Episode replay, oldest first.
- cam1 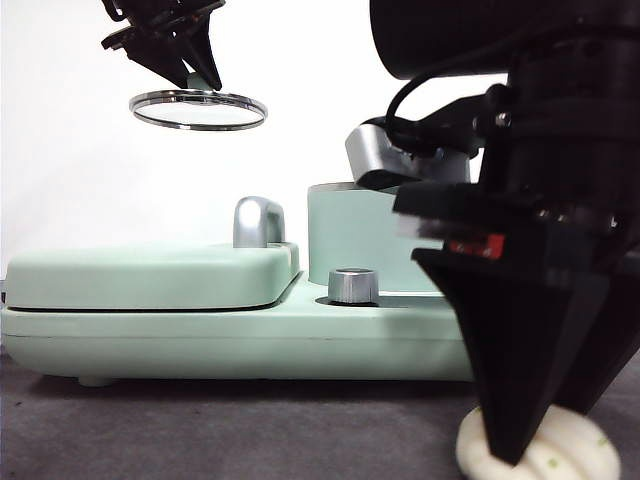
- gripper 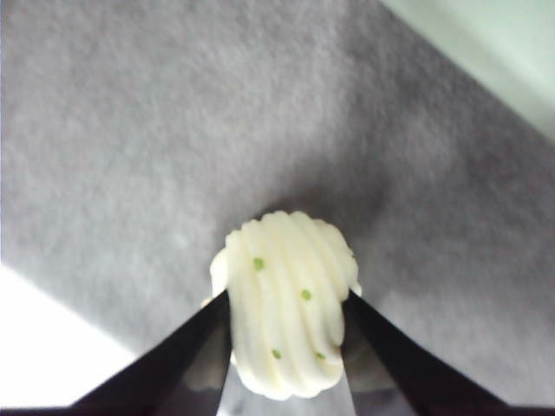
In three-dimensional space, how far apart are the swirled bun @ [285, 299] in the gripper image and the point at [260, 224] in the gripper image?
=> That's roughly 0.026 m.
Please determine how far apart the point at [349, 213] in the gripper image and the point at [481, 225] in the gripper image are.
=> They're about 0.042 m apart.
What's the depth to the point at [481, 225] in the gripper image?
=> I'd say 0.126 m.
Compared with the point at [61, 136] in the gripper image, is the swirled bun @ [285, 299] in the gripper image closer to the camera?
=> yes
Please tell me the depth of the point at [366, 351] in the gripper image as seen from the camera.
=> Roughly 0.090 m from the viewpoint.
